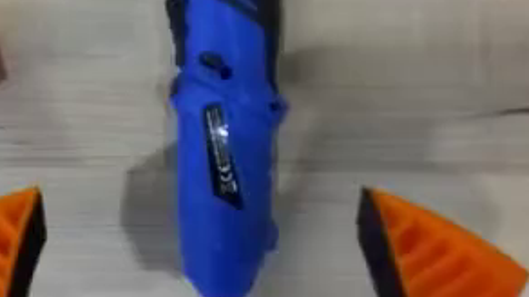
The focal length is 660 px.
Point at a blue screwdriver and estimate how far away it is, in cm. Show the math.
Location: (230, 105)
Edge pixels: (177, 111), (287, 105)
Apparent size = √((287 − 177)² + (111 − 105)²) = 110 px
Physical size ≈ 5.4 cm
Distance = focal length × physical size / apparent size = 660 × 5.4 / 110 = 32.4 cm
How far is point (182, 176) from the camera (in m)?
0.32
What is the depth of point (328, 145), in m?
0.35
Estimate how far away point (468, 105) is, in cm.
34.4
